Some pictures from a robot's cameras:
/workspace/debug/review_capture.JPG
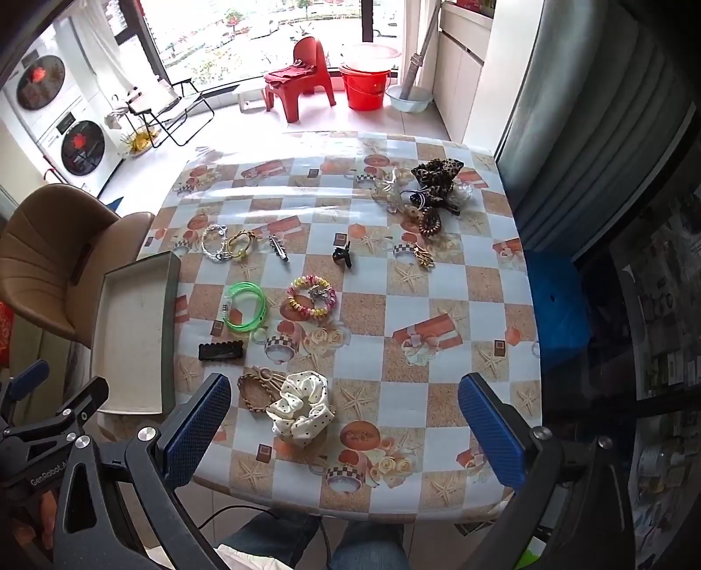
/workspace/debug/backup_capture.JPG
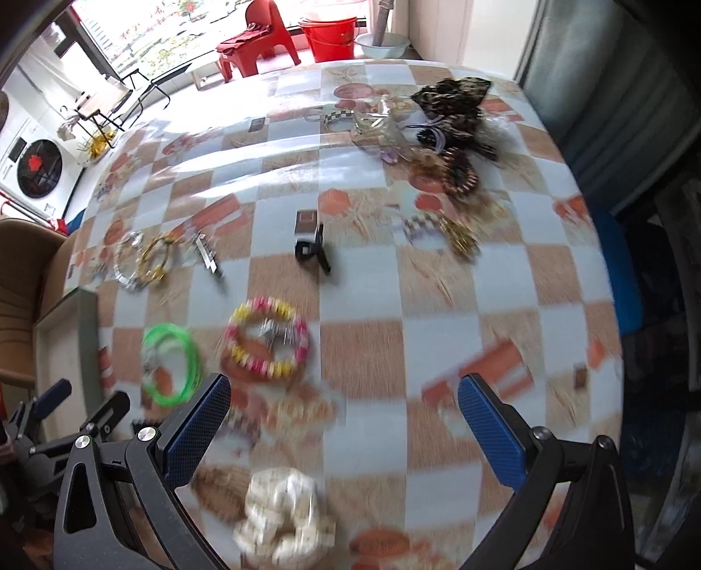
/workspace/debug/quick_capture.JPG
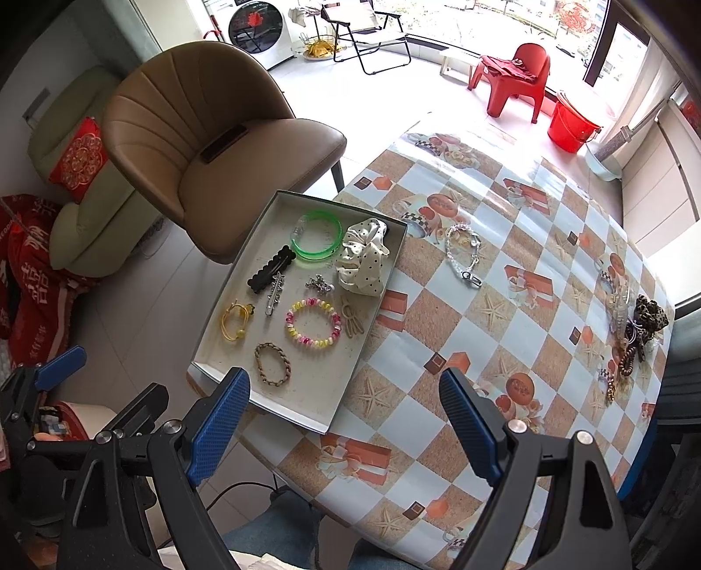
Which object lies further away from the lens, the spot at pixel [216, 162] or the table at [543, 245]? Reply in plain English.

Comparing the table at [543, 245] and the spot at pixel [216, 162], the more distant object is the spot at pixel [216, 162].

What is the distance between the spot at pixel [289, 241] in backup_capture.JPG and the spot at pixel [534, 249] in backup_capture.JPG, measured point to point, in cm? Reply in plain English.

Measured in 3D, the distance from the spot at pixel [289, 241] in backup_capture.JPG to the spot at pixel [534, 249] in backup_capture.JPG is 24.1 centimetres.

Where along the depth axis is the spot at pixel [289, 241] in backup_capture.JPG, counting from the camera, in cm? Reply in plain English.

The z-distance from the camera to the spot at pixel [289, 241] in backup_capture.JPG is 24.1 centimetres.

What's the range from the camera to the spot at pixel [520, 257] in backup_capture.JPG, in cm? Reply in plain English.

The spot at pixel [520, 257] in backup_capture.JPG has a depth from the camera of 21.6 centimetres.

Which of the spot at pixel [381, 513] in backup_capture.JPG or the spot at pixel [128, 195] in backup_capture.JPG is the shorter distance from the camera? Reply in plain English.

Of the spot at pixel [381, 513] in backup_capture.JPG and the spot at pixel [128, 195] in backup_capture.JPG, the lower depth value goes to the spot at pixel [381, 513] in backup_capture.JPG.

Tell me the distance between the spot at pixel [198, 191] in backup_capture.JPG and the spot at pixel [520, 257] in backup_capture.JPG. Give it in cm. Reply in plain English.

As the crow flies, the spot at pixel [198, 191] in backup_capture.JPG to the spot at pixel [520, 257] in backup_capture.JPG is 36.0 centimetres.

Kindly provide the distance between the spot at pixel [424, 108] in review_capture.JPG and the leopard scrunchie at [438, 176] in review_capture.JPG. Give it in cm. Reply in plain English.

The spot at pixel [424, 108] in review_capture.JPG and the leopard scrunchie at [438, 176] in review_capture.JPG sit about 158.5 centimetres from each other.

